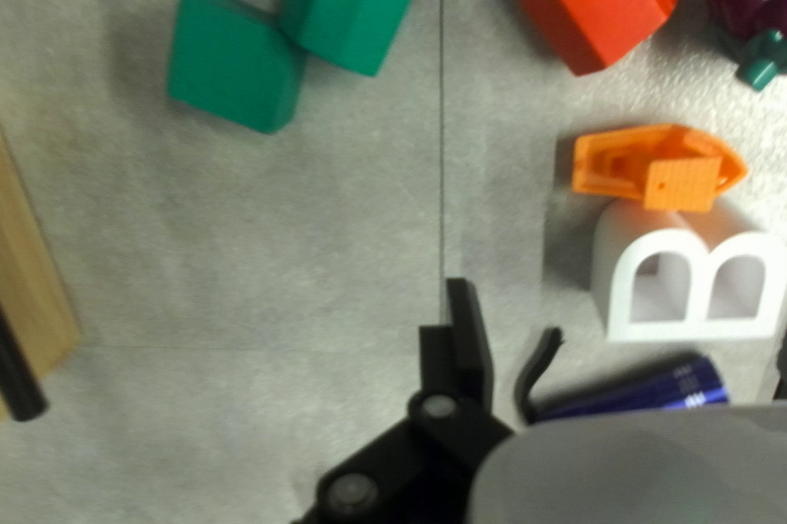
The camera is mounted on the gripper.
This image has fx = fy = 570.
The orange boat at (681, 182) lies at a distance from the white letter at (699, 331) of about 6 centimetres.
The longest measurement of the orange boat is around 7 centimetres.
